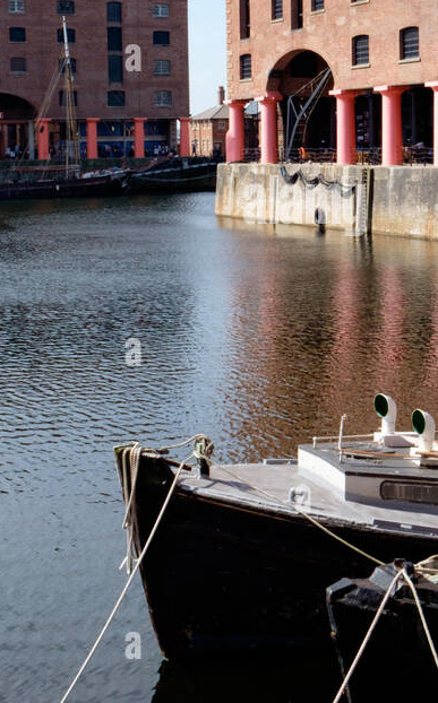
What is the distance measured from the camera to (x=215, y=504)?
1471cm

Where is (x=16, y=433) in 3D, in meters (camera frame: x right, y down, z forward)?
(-3.96, 1.59, 25.15)

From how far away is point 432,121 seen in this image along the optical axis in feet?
227

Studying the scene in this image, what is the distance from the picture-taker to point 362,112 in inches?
2959

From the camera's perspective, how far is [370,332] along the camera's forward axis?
34508 mm

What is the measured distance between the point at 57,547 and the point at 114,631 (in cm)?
294

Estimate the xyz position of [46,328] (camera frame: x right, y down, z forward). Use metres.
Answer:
(-5.04, -0.71, 37.42)

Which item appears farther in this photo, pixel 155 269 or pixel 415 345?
pixel 155 269

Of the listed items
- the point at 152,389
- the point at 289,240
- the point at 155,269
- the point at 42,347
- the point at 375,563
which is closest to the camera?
the point at 375,563

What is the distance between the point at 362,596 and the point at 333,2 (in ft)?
193

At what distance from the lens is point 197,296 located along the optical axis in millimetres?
43253

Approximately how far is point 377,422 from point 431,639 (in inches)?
538

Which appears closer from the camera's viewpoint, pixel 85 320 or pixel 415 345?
pixel 415 345

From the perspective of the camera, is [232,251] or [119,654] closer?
[119,654]

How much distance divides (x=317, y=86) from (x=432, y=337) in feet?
140

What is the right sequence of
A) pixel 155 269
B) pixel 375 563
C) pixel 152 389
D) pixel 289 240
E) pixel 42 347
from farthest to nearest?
pixel 289 240
pixel 155 269
pixel 42 347
pixel 152 389
pixel 375 563

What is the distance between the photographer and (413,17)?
196ft

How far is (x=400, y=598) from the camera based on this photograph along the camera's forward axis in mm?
11116

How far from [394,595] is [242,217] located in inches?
2579

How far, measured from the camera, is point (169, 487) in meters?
14.9

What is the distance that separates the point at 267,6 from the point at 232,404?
50.5 m

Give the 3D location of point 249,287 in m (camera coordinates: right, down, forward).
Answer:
(1.10, -2.30, 44.95)

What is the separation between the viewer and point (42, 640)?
1584cm
